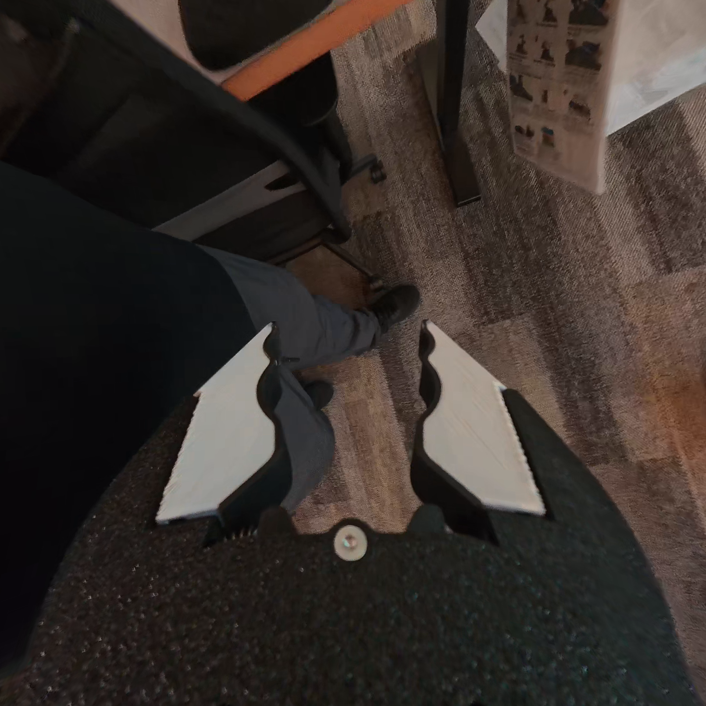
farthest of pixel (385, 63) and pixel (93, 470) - Pixel (385, 63).
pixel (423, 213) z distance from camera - 103.7 cm.
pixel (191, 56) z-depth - 33.6 cm.
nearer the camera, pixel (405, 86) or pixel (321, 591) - Pixel (321, 591).
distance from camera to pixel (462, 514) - 6.5 cm.
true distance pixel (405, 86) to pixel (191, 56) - 99.7 cm.
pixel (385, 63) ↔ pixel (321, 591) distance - 148.0 cm.
